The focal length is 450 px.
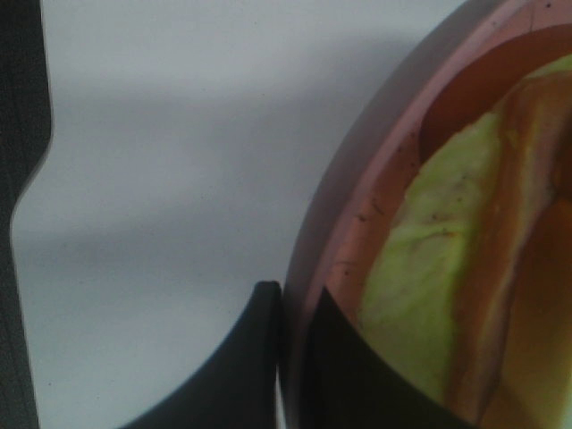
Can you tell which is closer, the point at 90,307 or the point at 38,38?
the point at 38,38

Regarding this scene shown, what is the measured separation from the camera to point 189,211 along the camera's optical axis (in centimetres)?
26.3

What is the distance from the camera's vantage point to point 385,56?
269 millimetres

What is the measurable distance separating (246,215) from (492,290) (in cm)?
17.1

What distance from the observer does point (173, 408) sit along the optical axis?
6.4cm

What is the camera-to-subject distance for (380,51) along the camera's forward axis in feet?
0.874

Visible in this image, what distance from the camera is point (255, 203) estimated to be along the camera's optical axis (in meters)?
0.277

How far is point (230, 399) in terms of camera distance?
0.066m

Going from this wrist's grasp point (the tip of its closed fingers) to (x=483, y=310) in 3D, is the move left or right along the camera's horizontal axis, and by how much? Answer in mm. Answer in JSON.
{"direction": "right", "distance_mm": 57}

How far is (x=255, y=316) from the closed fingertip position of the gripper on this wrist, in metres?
0.027

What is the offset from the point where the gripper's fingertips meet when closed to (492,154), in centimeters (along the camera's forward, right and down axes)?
(0.1, 5.5, -4.3)

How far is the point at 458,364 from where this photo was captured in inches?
5.31

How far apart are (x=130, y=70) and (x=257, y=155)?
0.272ft

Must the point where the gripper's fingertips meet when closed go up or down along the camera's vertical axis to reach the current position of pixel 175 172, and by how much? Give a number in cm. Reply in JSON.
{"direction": "up", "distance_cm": 4.5}

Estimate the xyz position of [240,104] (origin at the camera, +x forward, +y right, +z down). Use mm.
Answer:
(248, -25, -52)

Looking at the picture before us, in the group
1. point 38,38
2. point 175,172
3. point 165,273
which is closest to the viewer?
point 38,38

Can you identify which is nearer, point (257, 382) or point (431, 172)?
point (257, 382)

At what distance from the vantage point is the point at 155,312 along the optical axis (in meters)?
0.281

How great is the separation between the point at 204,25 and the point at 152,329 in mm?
186

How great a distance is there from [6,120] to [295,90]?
14.6 cm

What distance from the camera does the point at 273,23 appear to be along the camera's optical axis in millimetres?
237

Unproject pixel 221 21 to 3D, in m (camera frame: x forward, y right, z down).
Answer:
(0.228, -0.033, -0.089)

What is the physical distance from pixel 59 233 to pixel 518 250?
8.60 inches

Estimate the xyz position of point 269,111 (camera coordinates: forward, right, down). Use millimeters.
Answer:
(256, -9, -49)

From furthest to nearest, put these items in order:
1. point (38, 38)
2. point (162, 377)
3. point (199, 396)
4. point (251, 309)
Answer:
1. point (162, 377)
2. point (38, 38)
3. point (251, 309)
4. point (199, 396)

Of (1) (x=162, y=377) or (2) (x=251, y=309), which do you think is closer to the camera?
(2) (x=251, y=309)
